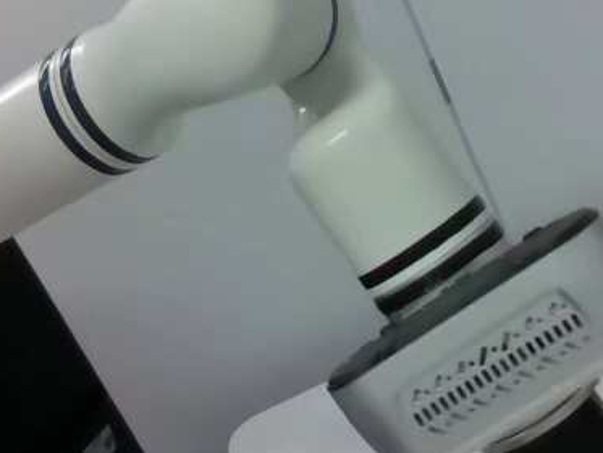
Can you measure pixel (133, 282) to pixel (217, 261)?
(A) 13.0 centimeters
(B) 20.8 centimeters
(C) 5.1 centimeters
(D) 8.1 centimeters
D

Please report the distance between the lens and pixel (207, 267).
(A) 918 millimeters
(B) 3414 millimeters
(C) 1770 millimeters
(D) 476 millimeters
A

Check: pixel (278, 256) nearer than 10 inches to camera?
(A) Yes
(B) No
B

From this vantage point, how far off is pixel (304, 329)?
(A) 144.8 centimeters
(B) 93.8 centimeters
B

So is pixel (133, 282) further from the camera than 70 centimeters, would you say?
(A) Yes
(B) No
A

